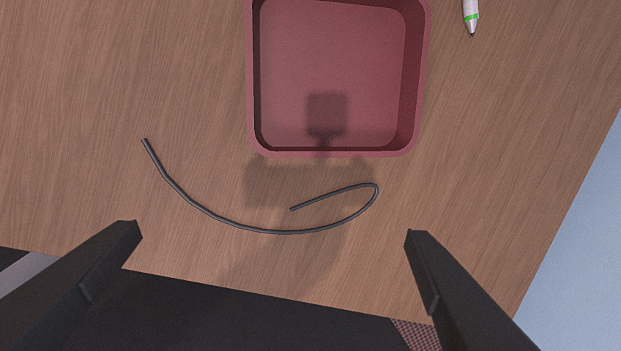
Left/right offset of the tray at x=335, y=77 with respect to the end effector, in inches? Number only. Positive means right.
1.5
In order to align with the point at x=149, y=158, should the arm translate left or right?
left
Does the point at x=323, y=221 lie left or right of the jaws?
right
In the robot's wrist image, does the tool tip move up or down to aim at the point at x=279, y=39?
up
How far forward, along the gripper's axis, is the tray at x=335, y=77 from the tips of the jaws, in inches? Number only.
11.6
